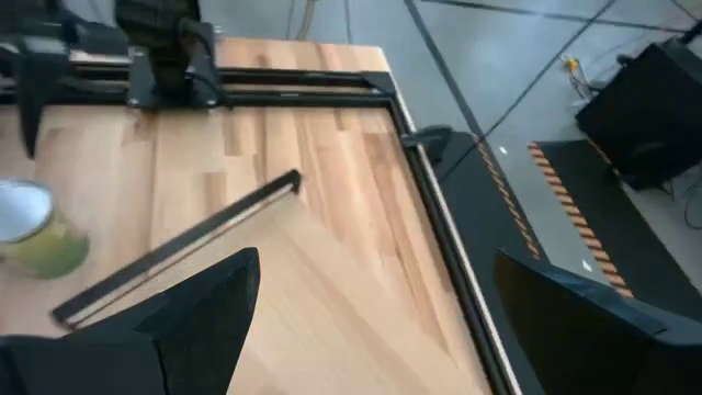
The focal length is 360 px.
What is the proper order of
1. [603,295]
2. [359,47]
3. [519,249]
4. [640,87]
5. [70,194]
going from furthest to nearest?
1. [640,87]
2. [519,249]
3. [359,47]
4. [70,194]
5. [603,295]

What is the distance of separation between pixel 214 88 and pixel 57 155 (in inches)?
9.07

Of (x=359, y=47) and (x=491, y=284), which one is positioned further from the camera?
(x=491, y=284)

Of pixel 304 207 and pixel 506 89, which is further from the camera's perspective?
pixel 506 89

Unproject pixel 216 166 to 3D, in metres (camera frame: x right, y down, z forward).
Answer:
(-0.192, -0.048, 0.518)

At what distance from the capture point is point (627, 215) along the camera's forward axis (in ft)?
6.32

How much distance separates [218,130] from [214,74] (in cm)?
10.1

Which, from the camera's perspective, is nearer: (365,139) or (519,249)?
(365,139)

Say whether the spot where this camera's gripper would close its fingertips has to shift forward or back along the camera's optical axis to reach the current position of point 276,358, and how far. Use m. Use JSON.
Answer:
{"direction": "forward", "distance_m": 0.159}

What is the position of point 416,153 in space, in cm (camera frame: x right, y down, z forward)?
(11.7, -7.9, 61.0)

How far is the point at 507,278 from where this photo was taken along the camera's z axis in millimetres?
100

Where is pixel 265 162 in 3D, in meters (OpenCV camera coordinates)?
(-0.125, -0.055, 0.541)

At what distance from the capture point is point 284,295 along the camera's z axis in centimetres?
29.5

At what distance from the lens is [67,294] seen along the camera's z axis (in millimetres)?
386

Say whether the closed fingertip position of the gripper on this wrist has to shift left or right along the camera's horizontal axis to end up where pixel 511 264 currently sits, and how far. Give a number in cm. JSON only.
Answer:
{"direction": "right", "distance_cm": 3.5}

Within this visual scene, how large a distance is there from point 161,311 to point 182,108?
557 millimetres

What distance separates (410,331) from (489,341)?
21.1 centimetres

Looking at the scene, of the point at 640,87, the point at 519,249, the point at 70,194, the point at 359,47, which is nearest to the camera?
the point at 70,194

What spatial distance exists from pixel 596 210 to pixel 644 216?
319mm

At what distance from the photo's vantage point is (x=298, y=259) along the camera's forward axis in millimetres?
315

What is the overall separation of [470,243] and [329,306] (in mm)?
1417

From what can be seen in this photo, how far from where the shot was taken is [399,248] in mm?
516

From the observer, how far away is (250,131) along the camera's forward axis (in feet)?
1.86

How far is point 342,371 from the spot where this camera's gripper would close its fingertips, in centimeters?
20.2

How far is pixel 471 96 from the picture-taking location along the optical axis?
7.244 feet

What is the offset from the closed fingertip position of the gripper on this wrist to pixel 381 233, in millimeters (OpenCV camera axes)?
(38, 31, 413)

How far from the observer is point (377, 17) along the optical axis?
8.054ft
